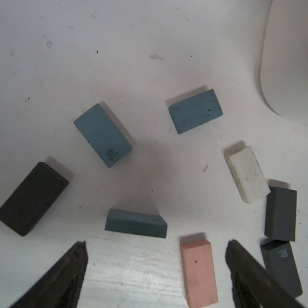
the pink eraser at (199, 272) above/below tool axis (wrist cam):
5.8 cm down.
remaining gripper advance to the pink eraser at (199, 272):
2.1 cm.
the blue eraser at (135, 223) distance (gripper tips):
2.9 cm.
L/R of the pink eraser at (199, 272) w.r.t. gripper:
Right.
